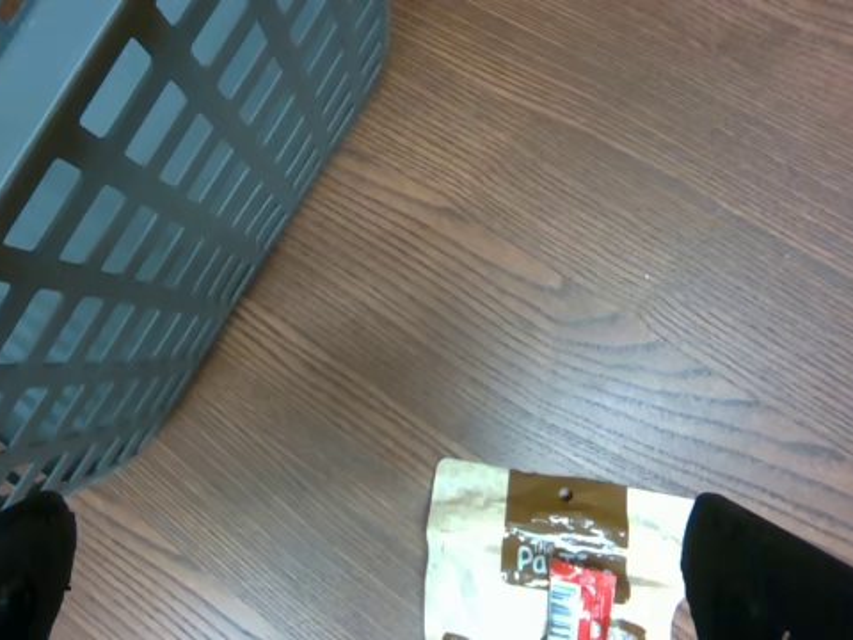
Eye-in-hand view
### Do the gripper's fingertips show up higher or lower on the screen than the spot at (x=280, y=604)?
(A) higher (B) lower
A

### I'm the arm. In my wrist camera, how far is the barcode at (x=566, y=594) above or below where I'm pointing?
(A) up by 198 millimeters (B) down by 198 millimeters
B

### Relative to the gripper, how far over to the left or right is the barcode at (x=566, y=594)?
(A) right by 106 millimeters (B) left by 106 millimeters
A

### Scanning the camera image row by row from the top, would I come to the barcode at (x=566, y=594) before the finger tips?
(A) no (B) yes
A

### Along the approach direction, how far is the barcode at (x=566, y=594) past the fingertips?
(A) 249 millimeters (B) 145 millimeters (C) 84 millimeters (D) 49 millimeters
B

